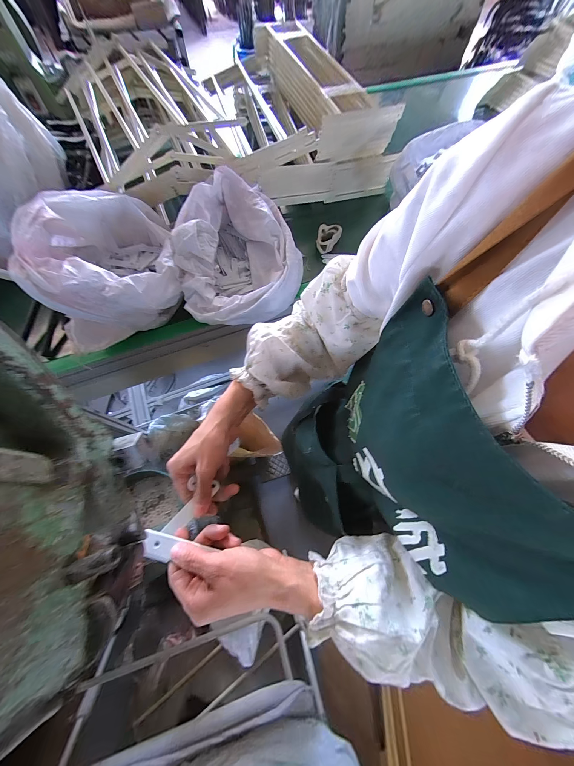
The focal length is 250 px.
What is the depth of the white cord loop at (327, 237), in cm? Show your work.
Edges: (323, 223), (323, 254)
Actual size ≈ 9.7 cm
Apparent size = 254 - 223 = 31 px
Distance = focal length · actual size / apparent size = 250 · 9.7 / 31 = 78.2 cm
